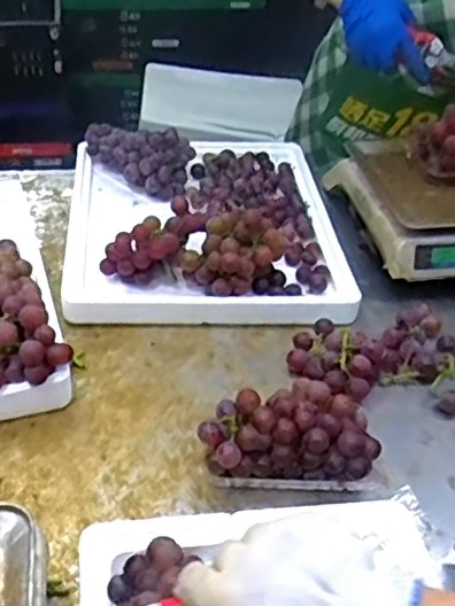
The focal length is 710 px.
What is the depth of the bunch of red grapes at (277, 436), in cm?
72.3
